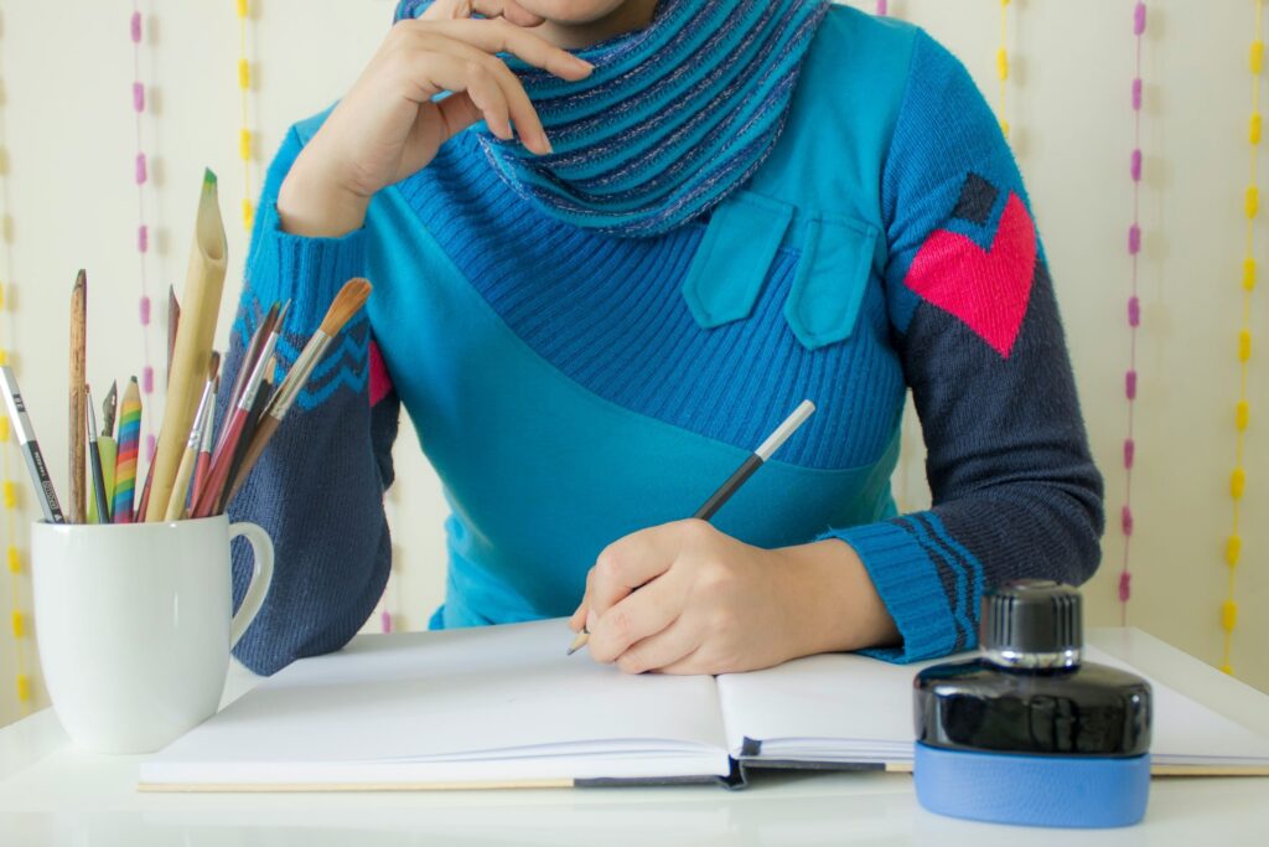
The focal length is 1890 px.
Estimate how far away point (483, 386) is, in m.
1.06
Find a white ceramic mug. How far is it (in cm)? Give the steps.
Location: (139, 625)
Endpoints: (74, 742), (202, 518)
Span in the image = √((202 − 74)² + (742 − 518)²) = 258 px
Physical span ≈ 10.6 cm
Distance from the camera = focal length × physical span ÷ span in the image = 1890 × 10.6 ÷ 258 = 77.7 cm
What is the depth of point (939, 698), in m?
0.66
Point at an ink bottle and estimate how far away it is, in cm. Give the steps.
Location: (1034, 722)
Endpoints: (983, 602), (1104, 826)
Span in the image = √((1104 − 983)² + (826 − 602)²) = 255 px
Physical span ≈ 8.8 cm
Distance from the camera = focal length × physical span ÷ span in the image = 1890 × 8.8 ÷ 255 = 65.2 cm
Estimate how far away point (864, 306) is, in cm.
102.7
